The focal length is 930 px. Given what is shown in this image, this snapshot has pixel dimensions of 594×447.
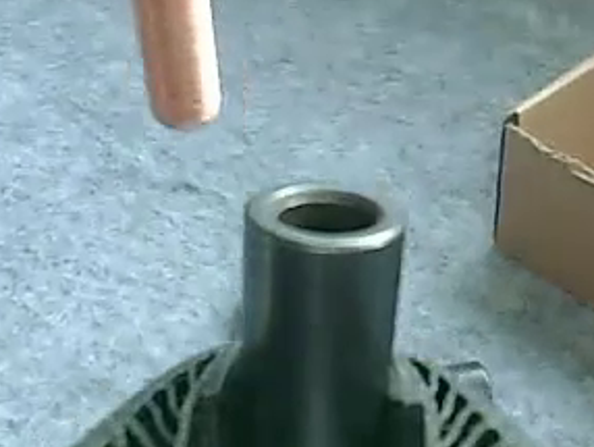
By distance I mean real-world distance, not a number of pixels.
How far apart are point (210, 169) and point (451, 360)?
122mm

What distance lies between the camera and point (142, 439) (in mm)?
105

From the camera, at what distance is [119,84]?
15.45 inches

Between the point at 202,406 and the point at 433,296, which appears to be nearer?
the point at 202,406

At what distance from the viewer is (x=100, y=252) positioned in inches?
12.30

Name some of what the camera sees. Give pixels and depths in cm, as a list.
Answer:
- black sleeve [322, 285]: 10.3 cm

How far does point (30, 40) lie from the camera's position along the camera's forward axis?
42.3cm

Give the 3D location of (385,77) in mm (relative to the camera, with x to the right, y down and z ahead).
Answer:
(37, -61, 387)

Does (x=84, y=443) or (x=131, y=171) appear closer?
(x=84, y=443)

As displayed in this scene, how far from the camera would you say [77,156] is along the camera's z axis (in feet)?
1.16

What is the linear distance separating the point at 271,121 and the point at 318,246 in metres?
0.27

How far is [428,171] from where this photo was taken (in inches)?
13.29

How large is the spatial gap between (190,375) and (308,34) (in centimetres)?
31.9

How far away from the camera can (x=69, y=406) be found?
0.26 m

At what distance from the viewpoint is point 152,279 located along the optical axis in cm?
30.1

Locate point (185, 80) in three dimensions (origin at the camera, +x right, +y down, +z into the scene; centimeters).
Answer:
(-1.5, -2.0, 12.9)

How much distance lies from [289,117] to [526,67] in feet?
0.34

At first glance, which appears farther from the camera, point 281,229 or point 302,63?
point 302,63
